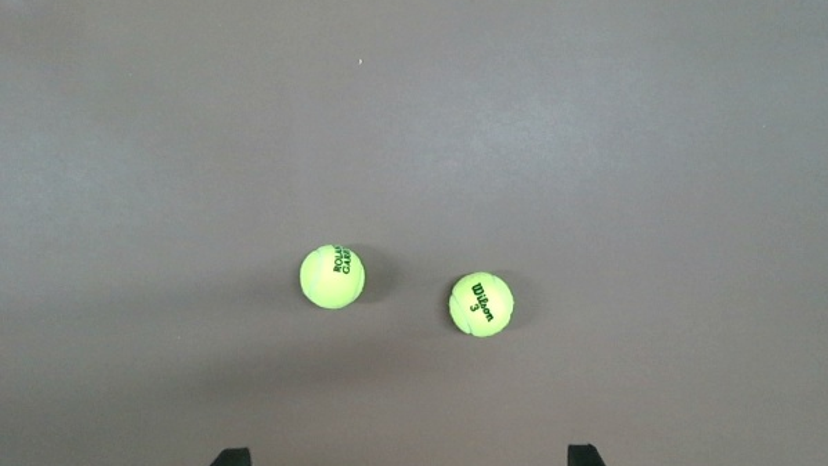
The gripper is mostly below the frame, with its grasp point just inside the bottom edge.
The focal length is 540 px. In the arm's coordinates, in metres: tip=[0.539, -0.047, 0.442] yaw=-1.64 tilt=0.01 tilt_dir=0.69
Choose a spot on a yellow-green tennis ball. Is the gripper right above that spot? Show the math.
Yellow-green tennis ball: pixel (333, 273)
Where the gripper would land: (434, 270)
Error right in the picture ≈ -0.100 m
Error up in the picture ≈ 0.007 m
Picture right, in the arm's axes = (cos(yaw), sin(yaw)) = (cos(-1.64), sin(-1.64)) = (-0.069, -0.998)
Picture up, in the arm's axes = (-sin(yaw), cos(yaw)) = (0.998, -0.069)
Move = error right × picture right + error up × picture up = -0.100 × (-0.069, -0.998) + 0.007 × (0.998, -0.069) = (0.014, 0.099) m
Goal = tip + move = (0.539, -0.047) + (0.014, 0.099) = (0.553, 0.052) m
Distance to move = √(0.014² + 0.099²) = 0.100 m
Lined up (within 0.02 m)? 0.100 ≥ 0.02, so no
